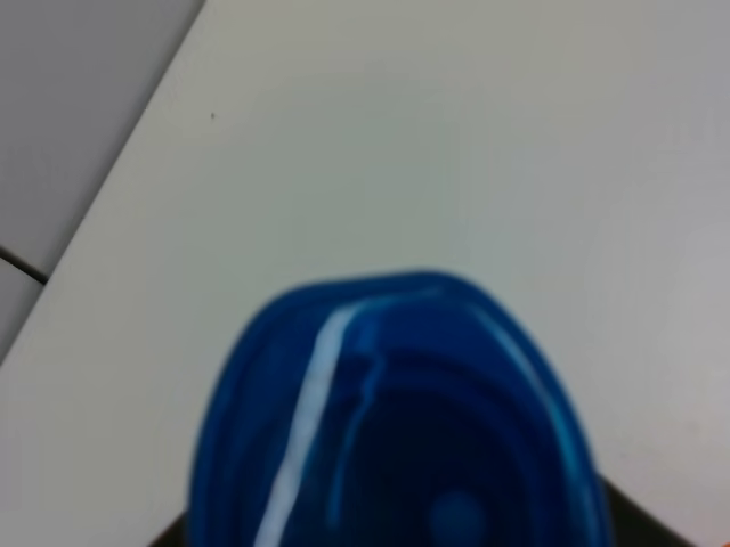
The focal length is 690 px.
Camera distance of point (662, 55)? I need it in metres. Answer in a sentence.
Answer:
I'd say 0.265 m.
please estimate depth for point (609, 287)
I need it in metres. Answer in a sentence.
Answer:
That's 0.229 m.
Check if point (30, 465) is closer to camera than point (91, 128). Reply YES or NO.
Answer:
YES
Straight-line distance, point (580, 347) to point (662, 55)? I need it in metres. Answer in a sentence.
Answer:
I get 0.123 m.
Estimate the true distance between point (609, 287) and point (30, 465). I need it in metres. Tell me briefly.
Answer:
Straight line: 0.205 m.
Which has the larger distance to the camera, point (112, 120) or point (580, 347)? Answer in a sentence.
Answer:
It would be point (112, 120).
